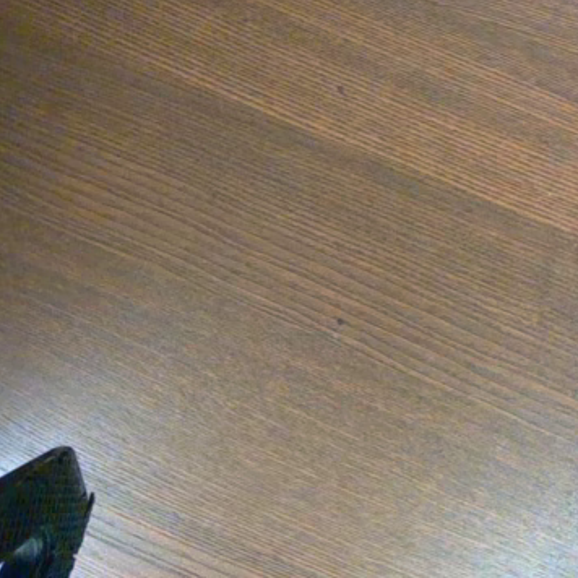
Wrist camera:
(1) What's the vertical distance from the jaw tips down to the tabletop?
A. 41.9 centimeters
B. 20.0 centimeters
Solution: B
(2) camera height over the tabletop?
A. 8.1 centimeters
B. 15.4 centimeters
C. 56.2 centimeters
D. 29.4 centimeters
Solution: D
